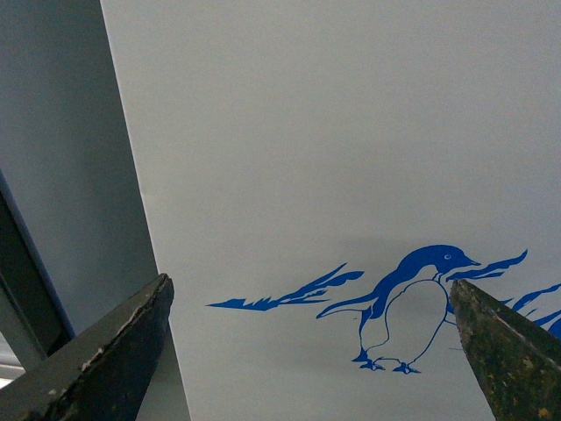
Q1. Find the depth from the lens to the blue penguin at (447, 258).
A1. around 22.2 centimeters

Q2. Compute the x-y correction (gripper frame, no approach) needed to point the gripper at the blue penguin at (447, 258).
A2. 9.8 centimeters to the right; 6.5 centimeters down

